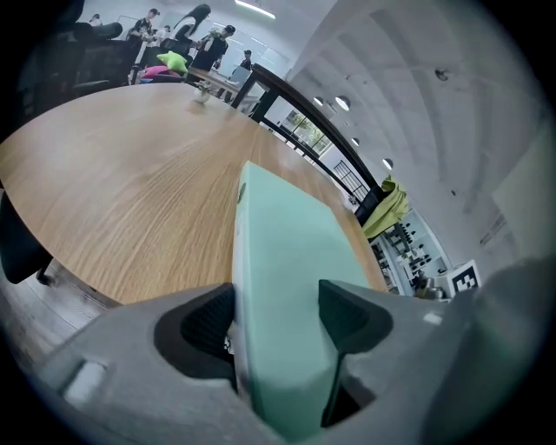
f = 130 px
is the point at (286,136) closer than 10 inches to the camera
no
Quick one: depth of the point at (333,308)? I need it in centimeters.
7.0
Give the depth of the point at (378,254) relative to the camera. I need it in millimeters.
2104
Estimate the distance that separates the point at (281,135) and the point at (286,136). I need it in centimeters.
3.0
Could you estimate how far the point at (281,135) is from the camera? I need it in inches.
29.3
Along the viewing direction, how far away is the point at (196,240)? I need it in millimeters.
126
